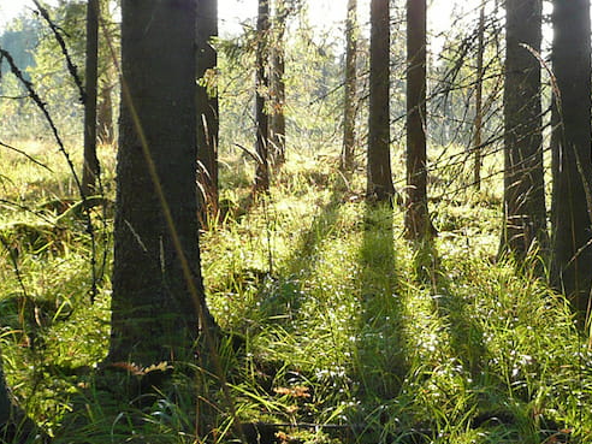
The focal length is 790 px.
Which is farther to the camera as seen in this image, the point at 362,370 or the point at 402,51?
the point at 402,51

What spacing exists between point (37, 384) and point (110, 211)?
16.8ft

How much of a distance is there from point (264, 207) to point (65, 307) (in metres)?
1.44

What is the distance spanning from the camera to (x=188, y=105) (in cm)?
466

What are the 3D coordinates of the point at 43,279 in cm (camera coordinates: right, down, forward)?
(-185, 44, 626)

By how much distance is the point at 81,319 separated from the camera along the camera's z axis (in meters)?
5.04

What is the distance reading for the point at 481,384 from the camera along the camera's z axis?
13.5ft

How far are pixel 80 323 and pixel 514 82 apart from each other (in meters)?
4.11

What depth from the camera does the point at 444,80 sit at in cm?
609

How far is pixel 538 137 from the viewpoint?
596 cm

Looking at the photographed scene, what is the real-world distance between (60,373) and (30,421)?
2.99ft

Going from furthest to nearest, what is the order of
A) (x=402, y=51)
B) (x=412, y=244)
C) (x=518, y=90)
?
(x=402, y=51)
(x=412, y=244)
(x=518, y=90)

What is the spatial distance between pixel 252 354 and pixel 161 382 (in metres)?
0.57

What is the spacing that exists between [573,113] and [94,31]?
9.23 meters

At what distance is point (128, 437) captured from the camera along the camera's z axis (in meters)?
3.61

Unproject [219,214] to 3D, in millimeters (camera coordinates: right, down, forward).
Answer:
(-790, -69, 8800)

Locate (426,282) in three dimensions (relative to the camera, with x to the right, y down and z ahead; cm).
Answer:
(104, 48, 616)

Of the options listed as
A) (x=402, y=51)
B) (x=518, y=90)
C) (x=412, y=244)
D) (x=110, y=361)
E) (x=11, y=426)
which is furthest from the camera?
(x=402, y=51)

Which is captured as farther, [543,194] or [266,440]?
[543,194]

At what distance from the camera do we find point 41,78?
76.6 ft

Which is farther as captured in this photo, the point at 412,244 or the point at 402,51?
the point at 402,51

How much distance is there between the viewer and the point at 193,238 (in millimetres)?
4967

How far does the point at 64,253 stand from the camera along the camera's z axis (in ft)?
24.3
